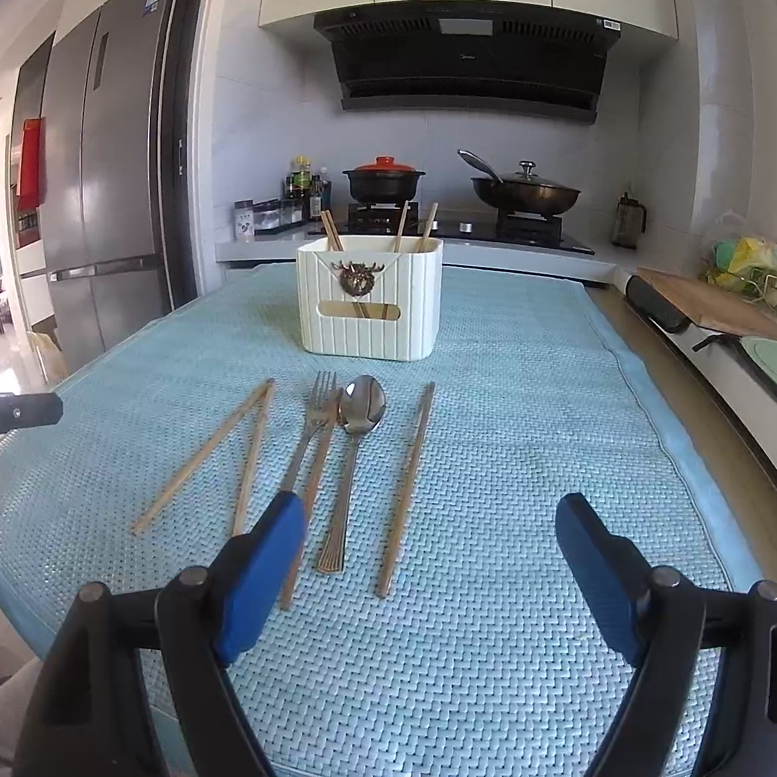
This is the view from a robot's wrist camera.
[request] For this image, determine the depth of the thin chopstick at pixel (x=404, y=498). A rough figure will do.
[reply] 262 mm
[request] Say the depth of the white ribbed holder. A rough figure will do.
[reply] 403 mm
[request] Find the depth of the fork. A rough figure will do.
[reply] 380 mm
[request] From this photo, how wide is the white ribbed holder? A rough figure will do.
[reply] 163 mm
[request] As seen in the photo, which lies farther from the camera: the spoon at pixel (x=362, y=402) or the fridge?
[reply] the fridge
